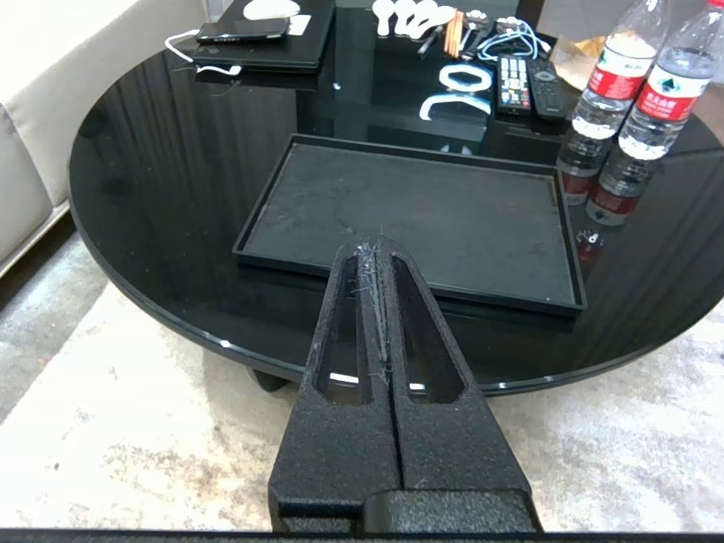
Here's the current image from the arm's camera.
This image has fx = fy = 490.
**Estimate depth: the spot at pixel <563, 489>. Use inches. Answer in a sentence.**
The spot at pixel <563, 489> lies at roughly 32.3 inches from the camera.

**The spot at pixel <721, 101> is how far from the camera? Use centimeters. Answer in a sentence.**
The distance from the camera to the spot at pixel <721, 101> is 189.1 centimeters.

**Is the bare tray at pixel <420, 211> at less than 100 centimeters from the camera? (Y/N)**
Y

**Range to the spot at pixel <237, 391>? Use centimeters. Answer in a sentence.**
In camera coordinates, the spot at pixel <237, 391> has a depth of 90.0 centimeters.

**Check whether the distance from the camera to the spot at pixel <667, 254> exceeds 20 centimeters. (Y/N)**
Y

